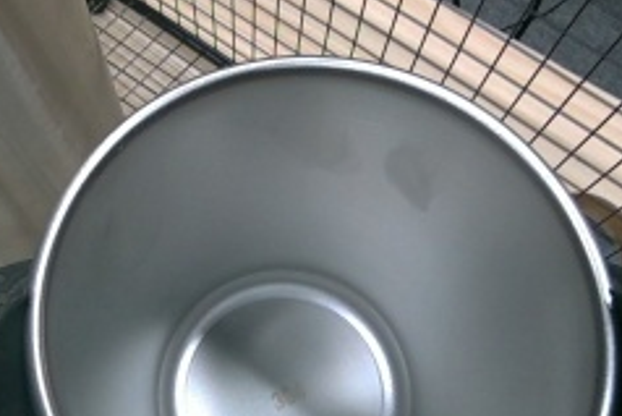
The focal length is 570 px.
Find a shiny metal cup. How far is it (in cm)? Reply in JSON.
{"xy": [322, 344], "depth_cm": 12.6}
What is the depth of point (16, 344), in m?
0.077
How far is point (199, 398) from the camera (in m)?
0.120
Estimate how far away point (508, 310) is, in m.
0.098
